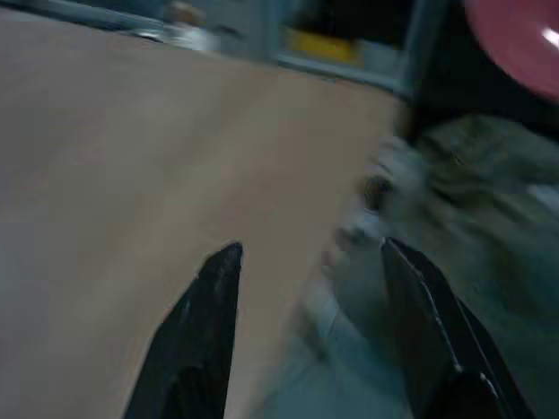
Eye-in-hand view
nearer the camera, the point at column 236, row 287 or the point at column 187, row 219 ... The point at column 236, row 287
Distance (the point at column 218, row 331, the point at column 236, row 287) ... 2.4 cm
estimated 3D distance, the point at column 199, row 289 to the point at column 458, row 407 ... 5.5 cm
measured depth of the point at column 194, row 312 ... 7.6 cm
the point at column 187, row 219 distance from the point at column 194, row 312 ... 20.1 cm
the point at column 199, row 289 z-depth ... 8.2 cm
